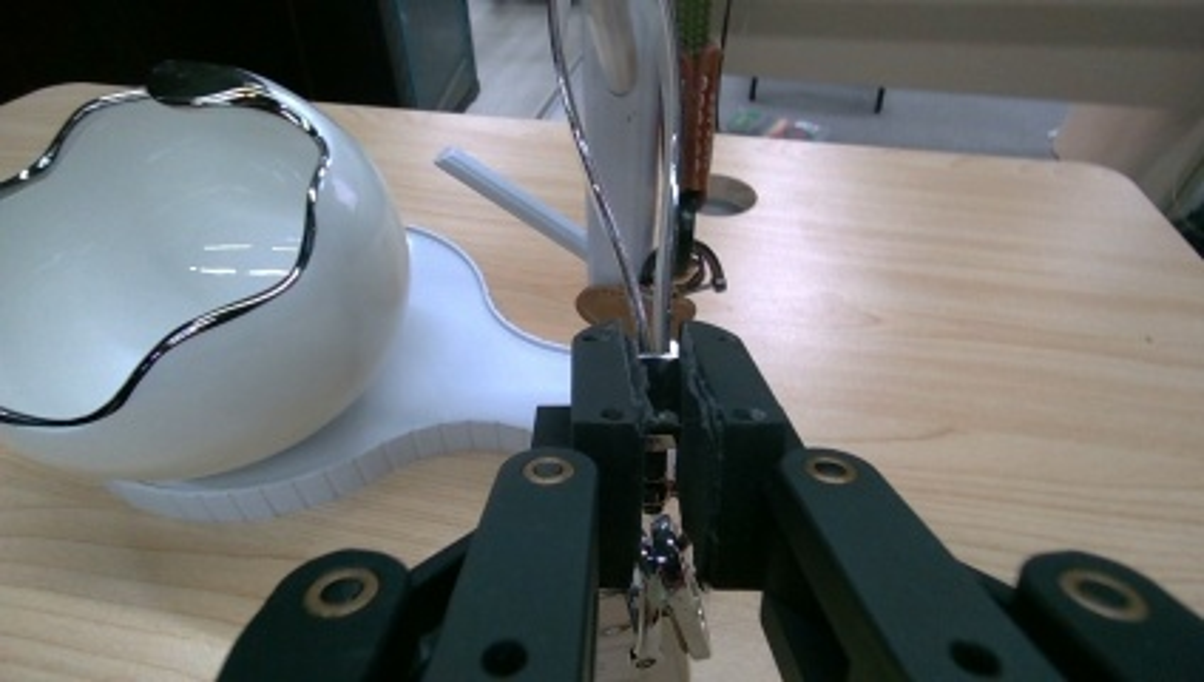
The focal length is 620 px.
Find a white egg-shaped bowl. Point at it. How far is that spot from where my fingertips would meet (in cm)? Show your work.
Where the fingertips would meet: at (649, 376), depth ≈ 11.2 cm
White egg-shaped bowl: at (205, 260), depth ≈ 23.4 cm
Forward = object depth − fingertip depth = 23.4 − 11.2 = 12.2 cm
Right of the fingertips ≈ -16.0 cm
Down from the fingertips ≈ -3.7 cm
Straight-line distance = √(forward² + right² + down²) = √(12.2² + (-16.0)² + (-3.7)²) = 20.5 cm
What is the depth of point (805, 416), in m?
0.240
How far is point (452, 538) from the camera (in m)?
0.204
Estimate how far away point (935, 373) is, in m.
0.257
